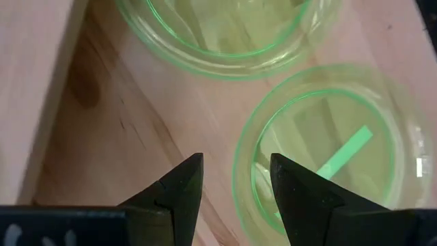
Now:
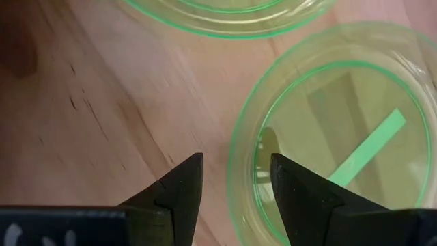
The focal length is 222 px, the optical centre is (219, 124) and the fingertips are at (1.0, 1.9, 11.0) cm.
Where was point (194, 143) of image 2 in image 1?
[208, 153]
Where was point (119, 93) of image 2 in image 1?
[154, 118]
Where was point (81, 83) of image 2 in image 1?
[128, 111]
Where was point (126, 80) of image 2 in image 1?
[160, 109]
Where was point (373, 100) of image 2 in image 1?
[345, 118]
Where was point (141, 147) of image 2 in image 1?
[169, 157]
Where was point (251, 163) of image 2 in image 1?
[251, 165]
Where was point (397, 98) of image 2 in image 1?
[364, 116]
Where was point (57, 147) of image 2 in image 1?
[111, 157]
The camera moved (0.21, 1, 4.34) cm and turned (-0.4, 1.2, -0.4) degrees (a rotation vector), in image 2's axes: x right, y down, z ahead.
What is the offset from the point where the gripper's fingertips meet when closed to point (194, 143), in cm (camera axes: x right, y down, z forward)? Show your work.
In image 1: (208, 153)
Lens distortion: small
With the camera's turn undone = (208, 153) rotated by (0.4, -1.2, 0.4) degrees = (203, 151)
Shift in x = 203 - 194 = 9 px, too small to triangulate
Estimated depth ≈ 12.1 cm
Right of the camera = (x - centre x) * depth / focal length = (194 - 219) * 12.1 / 222 = -1.4 cm
Down from the camera = (y - centre y) * depth / focal length = (143 - 124) * 12.1 / 222 = 1.0 cm
From the fingertips = (right, down, depth) - fingertips = (-1.4, 1.0, 12.1) - (1.0, 1.9, 11.0) = (-2.4, -0.9, 1.1) cm
Would the fingertips close on that exact spot? maybe
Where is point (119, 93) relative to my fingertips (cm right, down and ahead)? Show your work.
In image 1: (154, 118)
Lens distortion: small
With the camera's turn undone = (154, 118) rotated by (0.4, -1.2, 0.4) degrees = (149, 116)
Shift in x = 149 - 119 = 30 px
Pixels from centre = 149 - 219 = -70 px
Depth = (focal length * move right - pixels from centre * move ahead) / shift = (222 * 0.21 - (-70) * 4.34) / 30 = (46.62 - (-303.8)) / 30 = 350.42 / 30 = 11.7 cm
Right of the camera = (x - centre x) * depth / focal length = (119 - 219) * 11.7 / 222 = -5.3 cm
Down from the camera = (y - centre y) * depth / focal length = (93 - 124) * 11.7 / 222 = -1.6 cm
From the fingertips = (right, down, depth) - fingertips = (-5.3, -1.6, 11.7) - (1.0, 1.9, 11.0) = (-6.3, -3.5, 0.7) cm
Would the fingertips close on that exact spot? no
